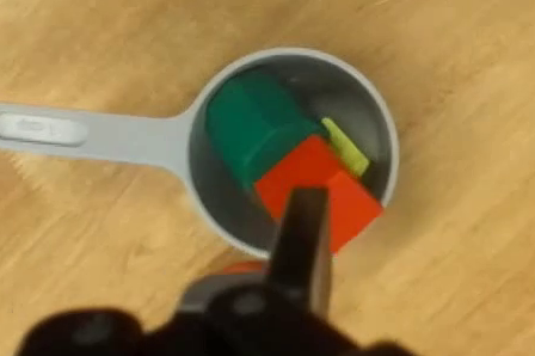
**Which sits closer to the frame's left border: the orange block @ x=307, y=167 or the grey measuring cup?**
the grey measuring cup

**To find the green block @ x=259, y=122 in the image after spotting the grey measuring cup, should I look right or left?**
right

